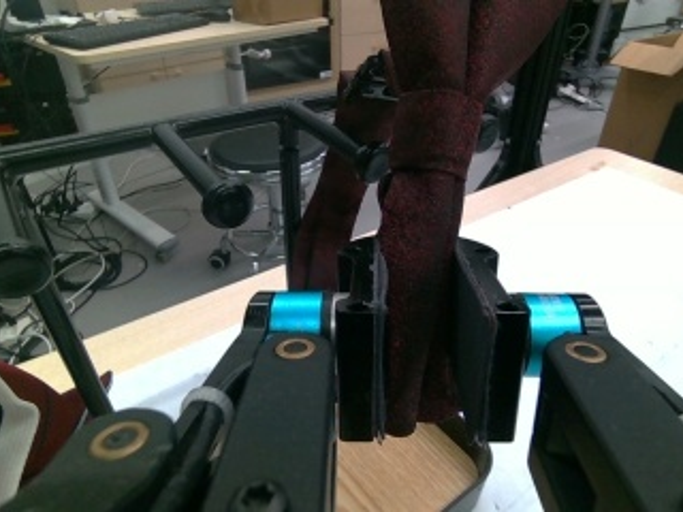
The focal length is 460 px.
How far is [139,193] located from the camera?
1.891m

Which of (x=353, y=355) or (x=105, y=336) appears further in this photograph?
(x=105, y=336)

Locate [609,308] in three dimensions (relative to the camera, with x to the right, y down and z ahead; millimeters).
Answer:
(211, 41, 351)

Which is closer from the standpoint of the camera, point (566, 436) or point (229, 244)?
point (566, 436)

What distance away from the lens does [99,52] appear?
1093 mm

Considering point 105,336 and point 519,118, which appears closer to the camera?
point 105,336

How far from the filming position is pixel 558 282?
0.379 m

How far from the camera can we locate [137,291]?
1.401 metres

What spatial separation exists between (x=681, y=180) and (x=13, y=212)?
69.5 centimetres

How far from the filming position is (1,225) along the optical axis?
9.7 centimetres

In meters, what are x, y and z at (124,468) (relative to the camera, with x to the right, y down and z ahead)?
(-0.024, 0.024, 0.053)

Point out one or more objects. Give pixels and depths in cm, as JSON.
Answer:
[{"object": "black rack", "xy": [131, 146], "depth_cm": 14.0}, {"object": "dark red cloth strap", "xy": [430, 201], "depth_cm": 7.9}, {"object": "tray floor", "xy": [398, 470], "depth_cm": 24.1}]

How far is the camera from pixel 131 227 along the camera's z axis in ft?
5.231

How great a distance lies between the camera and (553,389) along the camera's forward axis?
0.066 metres

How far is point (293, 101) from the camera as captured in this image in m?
0.163

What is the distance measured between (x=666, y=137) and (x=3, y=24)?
2.334m

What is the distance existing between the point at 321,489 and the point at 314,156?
1.160 meters

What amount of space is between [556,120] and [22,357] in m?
2.693
